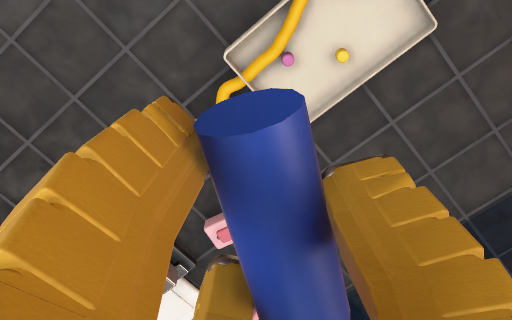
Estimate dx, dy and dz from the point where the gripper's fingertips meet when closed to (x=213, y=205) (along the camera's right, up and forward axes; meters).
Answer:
(-0.062, -0.053, 0.559)

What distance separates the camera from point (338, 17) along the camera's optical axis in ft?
1.838

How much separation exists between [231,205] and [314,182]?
0.021m

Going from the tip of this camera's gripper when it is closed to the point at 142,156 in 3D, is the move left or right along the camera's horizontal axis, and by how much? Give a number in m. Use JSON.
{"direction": "left", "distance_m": 0.021}

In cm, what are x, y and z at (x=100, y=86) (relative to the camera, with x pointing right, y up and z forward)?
(-20.3, 9.6, 60.9)

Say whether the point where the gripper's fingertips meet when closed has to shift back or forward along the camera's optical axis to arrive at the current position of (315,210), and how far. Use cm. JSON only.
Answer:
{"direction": "back", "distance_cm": 1.8}

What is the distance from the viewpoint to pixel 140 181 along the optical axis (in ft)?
0.277

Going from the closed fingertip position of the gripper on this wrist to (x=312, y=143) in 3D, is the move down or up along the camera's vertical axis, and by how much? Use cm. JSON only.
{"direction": "up", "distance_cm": 1.9}

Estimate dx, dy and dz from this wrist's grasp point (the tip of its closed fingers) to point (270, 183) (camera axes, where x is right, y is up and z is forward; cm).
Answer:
(0.4, 0.9, -2.8)

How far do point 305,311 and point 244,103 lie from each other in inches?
2.28

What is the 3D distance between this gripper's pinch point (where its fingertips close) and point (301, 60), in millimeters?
474

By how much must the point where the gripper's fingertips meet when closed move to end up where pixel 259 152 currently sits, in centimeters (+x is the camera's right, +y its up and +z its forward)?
(0.2, 1.7, -3.1)

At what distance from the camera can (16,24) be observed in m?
0.573

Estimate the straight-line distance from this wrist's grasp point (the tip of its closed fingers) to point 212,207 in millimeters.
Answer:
567

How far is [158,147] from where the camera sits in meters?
0.098

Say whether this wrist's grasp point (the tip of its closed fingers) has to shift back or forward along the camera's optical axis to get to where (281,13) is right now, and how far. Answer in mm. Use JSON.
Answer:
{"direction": "forward", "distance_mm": 423}

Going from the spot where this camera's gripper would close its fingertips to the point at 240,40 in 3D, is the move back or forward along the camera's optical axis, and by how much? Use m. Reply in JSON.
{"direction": "forward", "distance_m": 0.420}

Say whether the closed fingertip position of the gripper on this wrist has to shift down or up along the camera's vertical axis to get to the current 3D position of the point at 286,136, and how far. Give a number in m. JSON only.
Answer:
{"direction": "up", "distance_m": 0.020}

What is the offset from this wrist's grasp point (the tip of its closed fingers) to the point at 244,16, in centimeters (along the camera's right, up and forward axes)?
(-1.3, 19.0, 43.3)

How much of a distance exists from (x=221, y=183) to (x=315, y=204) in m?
0.024
